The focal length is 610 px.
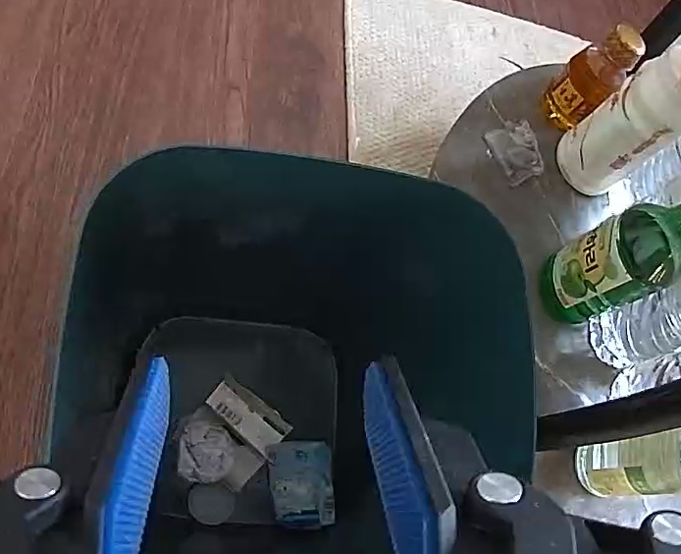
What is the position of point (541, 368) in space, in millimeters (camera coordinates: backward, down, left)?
(-467, 76, -163)

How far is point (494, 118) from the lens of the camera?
521mm

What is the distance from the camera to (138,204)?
11.28 inches

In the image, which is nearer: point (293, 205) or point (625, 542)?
point (625, 542)

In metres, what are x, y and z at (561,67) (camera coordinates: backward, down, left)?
(-0.570, -0.210, -0.235)

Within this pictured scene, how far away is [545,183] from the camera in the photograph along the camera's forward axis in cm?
51.6

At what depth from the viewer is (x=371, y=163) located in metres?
0.626

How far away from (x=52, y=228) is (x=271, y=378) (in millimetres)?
247

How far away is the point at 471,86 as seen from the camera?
699 millimetres

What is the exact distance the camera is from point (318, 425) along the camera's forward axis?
52.9cm

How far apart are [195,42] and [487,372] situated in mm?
486

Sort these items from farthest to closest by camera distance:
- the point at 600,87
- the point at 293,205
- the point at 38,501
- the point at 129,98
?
the point at 129,98
the point at 600,87
the point at 293,205
the point at 38,501

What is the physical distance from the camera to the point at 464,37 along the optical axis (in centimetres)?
72.2

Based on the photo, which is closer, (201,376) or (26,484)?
(26,484)

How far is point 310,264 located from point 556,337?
0.218 meters

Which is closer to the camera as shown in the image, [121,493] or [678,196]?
[121,493]

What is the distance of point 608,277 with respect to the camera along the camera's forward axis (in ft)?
1.311

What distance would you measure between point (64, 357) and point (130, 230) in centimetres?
9.3

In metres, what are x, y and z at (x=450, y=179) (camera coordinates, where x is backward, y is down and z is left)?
(-0.490, -0.079, -0.092)

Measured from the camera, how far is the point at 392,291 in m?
0.416

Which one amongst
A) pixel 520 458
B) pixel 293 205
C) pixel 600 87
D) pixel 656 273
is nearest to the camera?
pixel 520 458

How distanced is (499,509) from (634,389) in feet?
1.520

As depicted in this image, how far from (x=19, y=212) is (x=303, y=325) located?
0.290 metres
